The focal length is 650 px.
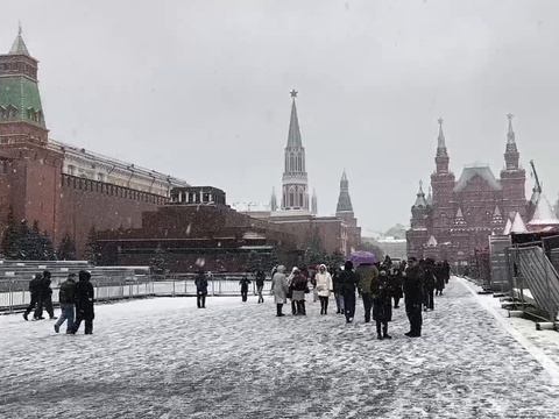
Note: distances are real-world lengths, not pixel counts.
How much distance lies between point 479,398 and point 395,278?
7.54m

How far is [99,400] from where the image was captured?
7.04m

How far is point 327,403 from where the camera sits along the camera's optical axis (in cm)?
668

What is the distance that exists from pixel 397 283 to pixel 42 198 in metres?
52.2

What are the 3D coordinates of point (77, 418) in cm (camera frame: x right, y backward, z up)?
(-193, -622, -200)

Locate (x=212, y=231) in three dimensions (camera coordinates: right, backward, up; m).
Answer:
(-6.22, -60.51, -2.00)

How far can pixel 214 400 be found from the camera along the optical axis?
6952 mm

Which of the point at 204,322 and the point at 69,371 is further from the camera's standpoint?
the point at 204,322

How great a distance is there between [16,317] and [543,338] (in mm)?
14721

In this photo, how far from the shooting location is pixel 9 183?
58.3m

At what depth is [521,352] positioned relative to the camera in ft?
32.6

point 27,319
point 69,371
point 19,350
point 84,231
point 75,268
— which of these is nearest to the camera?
point 69,371

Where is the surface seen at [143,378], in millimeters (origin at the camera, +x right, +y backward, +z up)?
(-1743, -8366, -2176)

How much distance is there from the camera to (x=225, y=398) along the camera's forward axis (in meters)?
7.06

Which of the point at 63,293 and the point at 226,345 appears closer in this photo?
the point at 226,345

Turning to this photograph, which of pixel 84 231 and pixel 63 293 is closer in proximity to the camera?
pixel 63 293

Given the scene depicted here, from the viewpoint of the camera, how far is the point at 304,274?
68.8 feet

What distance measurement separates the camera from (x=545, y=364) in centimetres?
870

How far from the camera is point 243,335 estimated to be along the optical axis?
13233 mm

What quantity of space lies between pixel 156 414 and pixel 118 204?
70462mm

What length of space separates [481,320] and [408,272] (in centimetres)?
391

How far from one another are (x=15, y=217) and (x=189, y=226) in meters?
15.8

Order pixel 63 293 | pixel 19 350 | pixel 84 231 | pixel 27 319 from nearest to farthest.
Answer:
pixel 19 350, pixel 63 293, pixel 27 319, pixel 84 231
